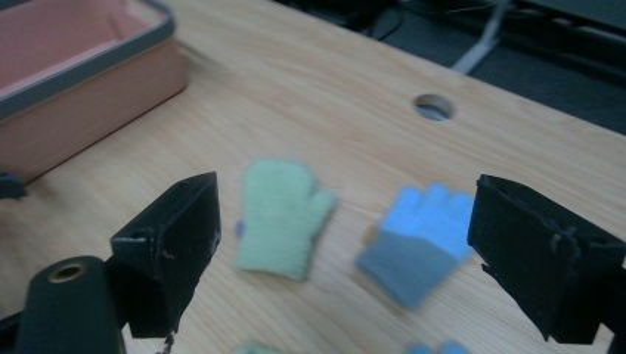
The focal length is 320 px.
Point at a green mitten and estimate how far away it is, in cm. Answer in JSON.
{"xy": [282, 214], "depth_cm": 27.6}
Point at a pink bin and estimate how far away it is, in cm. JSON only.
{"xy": [80, 75], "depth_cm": 29.4}
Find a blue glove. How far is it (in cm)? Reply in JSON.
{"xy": [420, 241], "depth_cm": 26.8}
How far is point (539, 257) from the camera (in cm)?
6.7
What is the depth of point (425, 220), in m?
0.28
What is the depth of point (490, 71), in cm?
137.1
